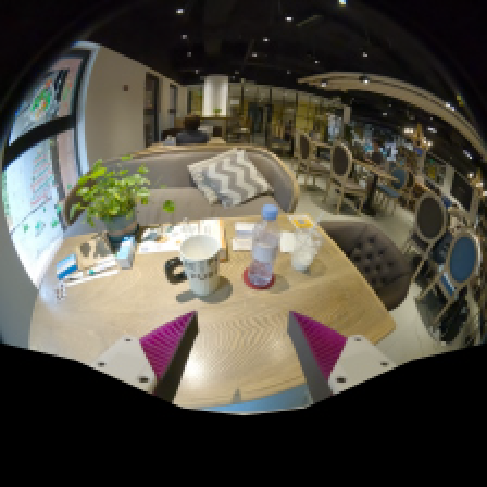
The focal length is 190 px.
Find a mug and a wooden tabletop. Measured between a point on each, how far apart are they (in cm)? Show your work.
Mug: at (196, 264), depth ≈ 37.8 cm
Wooden tabletop: at (131, 327), depth ≈ 35.2 cm
Gap in the image plane ≈ 22.7 cm
Depth gap = 37.8 − 35.2 = 2.6 cm
Total distance = √(gap in the image plane² + depth gap²) = √(22.7² + 2.6²) = 22.8 cm
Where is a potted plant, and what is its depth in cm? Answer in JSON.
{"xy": [109, 201], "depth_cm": 45.9}
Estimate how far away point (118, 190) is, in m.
0.466
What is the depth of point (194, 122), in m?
1.776
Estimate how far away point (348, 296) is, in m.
0.473
